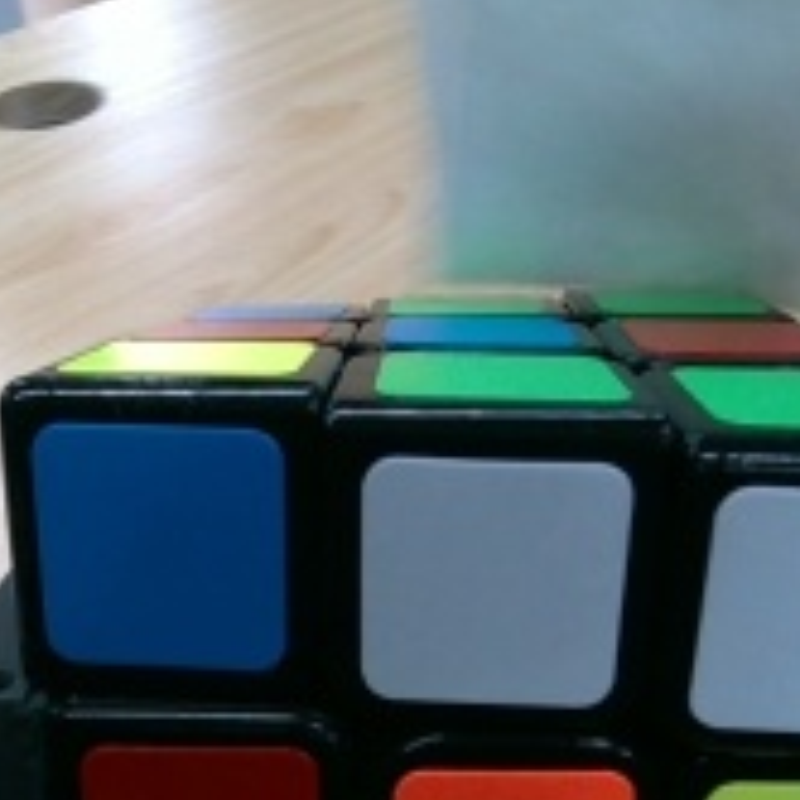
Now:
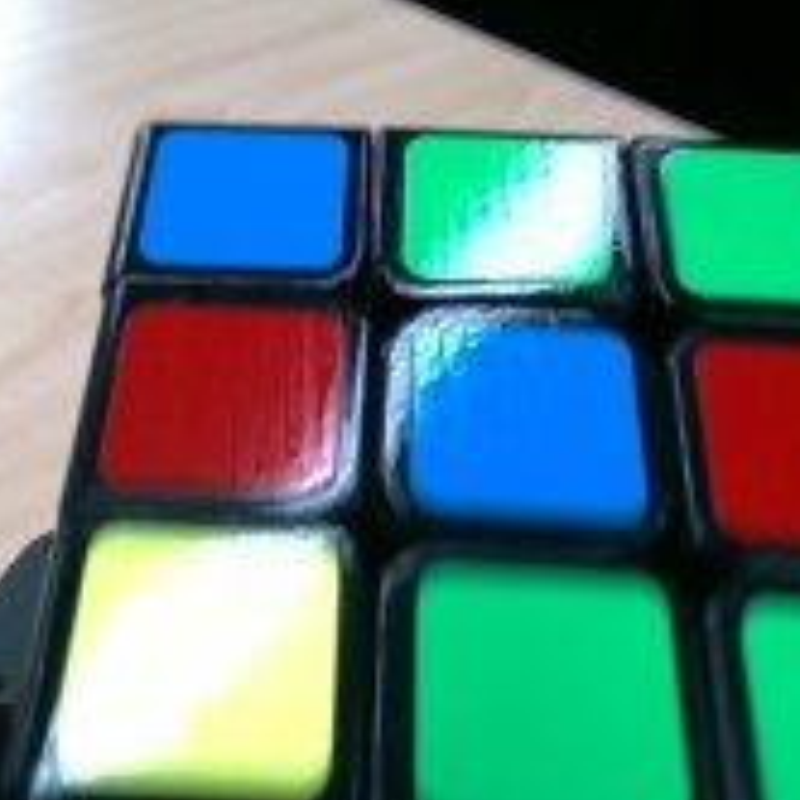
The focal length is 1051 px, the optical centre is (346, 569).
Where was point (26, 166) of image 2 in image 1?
[169, 177]
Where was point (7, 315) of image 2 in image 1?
[147, 315]
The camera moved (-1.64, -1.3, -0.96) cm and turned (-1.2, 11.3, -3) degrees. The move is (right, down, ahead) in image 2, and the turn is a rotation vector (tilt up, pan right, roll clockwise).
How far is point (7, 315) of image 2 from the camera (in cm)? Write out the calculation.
Match in image 1: (147, 315)
Lens distortion: small
With the camera's turn undone = (147, 315) rotated by (1.2, -11.3, 3) degrees = (-65, 259)
Shift in x = -65 − 7 = -72 px
Pixels from centre = -65 − 346 = -411 px
Depth = (focal length × move right − pixels from centre × move ahead) / shift = (1051 × (-1.64) − (-411) × (-0.96)) / (-72) = (-1723.64 − 394.56) / (-72) = -2118.2 / (-72) = 29.4 cm
